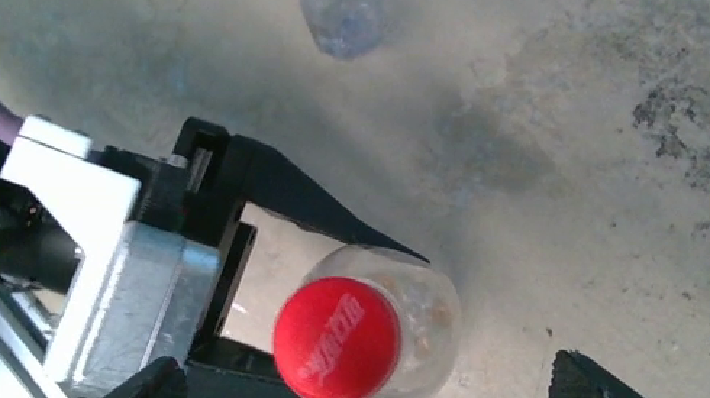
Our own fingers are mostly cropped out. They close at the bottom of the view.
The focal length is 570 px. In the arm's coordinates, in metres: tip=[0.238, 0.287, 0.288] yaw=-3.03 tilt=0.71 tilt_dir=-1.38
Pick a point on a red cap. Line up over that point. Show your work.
Red cap: at (338, 348)
Going straight down, the gripper lands at: (381, 368)
Offset right in the picture ≈ -0.010 m
Offset up in the picture ≈ 0.004 m
Picture right, in the arm's axes = (cos(yaw), sin(yaw)) = (cos(-3.03), sin(-3.03)) = (-0.994, -0.111)
Picture up, in the arm's axes = (-sin(yaw), cos(yaw)) = (0.111, -0.994)
Move = offset right × picture right + offset up × picture up = -0.010 × (-0.994, -0.111) + 0.004 × (0.111, -0.994) = (0.010, -0.003) m
Target = tip + move = (0.238, 0.287) + (0.010, -0.003) = (0.248, 0.284) m
Length of the move = √(0.010² + (-0.003)²) = 0.010 m
Lined up before the move (within 0.02 m)? 0.010 < 0.02, so yes
